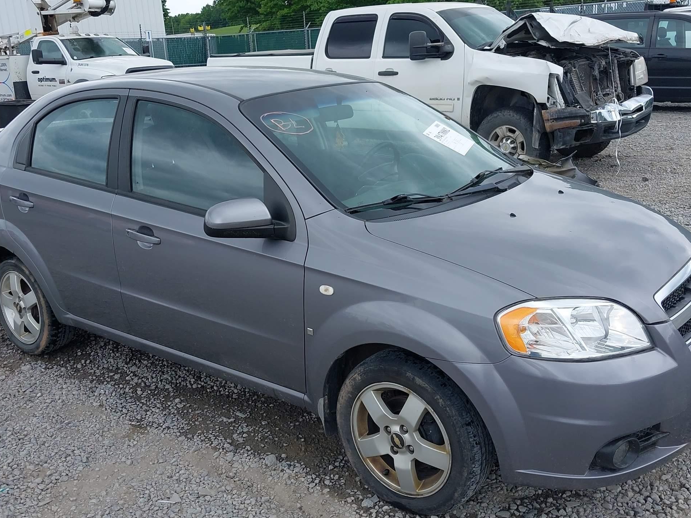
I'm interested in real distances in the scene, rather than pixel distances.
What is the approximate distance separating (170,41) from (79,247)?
26410 millimetres

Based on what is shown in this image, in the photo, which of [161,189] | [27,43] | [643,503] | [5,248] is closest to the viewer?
[643,503]

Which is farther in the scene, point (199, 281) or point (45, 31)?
point (45, 31)

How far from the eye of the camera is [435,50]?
846 cm

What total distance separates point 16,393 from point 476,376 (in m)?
2.77

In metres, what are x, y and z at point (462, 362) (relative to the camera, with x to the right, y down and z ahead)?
(0.40, 0.36, 2.52)

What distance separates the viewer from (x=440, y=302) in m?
2.58

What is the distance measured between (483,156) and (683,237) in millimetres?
1058

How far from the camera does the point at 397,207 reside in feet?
10.1

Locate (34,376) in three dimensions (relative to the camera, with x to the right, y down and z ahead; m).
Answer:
(-1.82, 0.69, 4.24)

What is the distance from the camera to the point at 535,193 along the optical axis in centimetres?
336

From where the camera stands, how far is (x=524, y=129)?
26.5 feet

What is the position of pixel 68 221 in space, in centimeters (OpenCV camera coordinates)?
(-145, -20, 377)

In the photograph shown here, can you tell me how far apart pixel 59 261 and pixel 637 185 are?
6.57 m

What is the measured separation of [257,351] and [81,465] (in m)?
1.01

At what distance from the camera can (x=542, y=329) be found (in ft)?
8.16

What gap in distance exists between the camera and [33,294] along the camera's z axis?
4259 millimetres

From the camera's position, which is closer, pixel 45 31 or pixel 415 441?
pixel 415 441

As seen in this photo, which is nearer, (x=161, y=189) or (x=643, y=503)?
(x=643, y=503)

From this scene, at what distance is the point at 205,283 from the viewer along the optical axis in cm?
324

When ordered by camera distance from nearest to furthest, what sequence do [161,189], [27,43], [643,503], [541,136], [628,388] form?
[628,388], [643,503], [161,189], [541,136], [27,43]

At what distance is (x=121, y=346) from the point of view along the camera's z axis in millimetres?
4604

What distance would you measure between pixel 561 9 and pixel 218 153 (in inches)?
979
